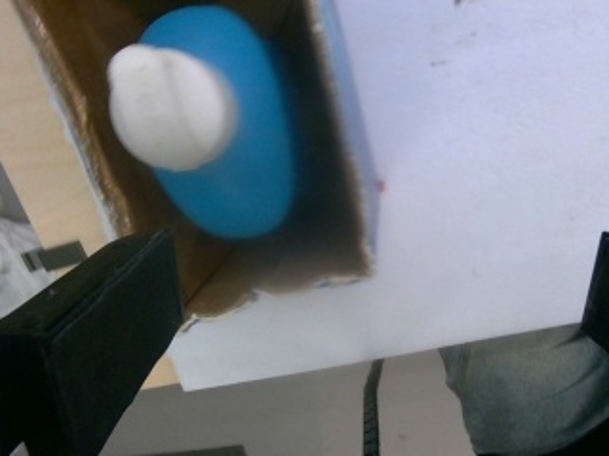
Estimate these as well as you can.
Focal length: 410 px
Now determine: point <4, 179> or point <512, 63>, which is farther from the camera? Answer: Point <4, 179>
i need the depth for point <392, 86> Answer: ~28.3 cm
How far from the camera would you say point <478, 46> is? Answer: ~26.7 cm
